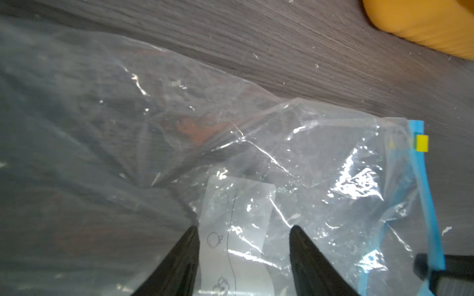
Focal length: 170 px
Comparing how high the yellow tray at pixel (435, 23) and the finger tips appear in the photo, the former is higher.
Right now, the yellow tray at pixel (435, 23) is 23.3 cm from the gripper tips.
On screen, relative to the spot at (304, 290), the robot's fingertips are higher.
